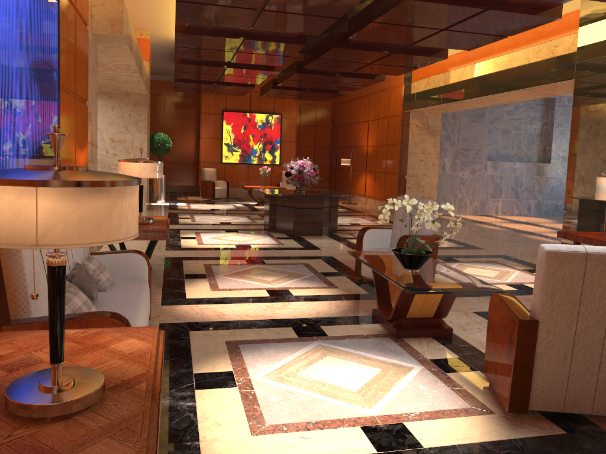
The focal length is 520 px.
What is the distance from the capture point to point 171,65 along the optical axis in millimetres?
16726

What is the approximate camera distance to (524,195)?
15.0 metres

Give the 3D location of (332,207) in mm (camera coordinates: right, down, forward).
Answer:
(562, 22, 9859)

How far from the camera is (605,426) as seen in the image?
2773 mm

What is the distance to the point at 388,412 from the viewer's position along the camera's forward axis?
2.84 meters

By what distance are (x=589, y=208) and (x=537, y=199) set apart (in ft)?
25.8

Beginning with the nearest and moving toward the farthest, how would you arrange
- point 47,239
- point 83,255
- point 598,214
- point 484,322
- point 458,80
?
point 47,239, point 83,255, point 484,322, point 598,214, point 458,80

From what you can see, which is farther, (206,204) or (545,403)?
(206,204)

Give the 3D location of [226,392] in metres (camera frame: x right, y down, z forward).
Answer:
(-0.44, 1.07, 3.01)

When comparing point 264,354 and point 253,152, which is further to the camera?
point 253,152

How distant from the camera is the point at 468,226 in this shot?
467 inches

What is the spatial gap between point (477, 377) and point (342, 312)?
154 centimetres

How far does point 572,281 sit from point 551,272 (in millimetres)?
115

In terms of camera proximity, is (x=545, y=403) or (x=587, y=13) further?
(x=587, y=13)

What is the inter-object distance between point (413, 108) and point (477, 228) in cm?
370

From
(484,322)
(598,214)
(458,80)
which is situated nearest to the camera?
(484,322)

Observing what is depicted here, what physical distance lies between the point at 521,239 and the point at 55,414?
9.78 m

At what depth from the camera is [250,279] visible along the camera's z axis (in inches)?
228

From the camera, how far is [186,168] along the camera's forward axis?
63.2ft

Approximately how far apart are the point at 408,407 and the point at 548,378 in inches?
29.5

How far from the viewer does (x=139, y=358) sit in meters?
1.90

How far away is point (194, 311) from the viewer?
4.55m

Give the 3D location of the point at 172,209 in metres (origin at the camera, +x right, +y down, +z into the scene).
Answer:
(-3.23, 0.09, 12.98)
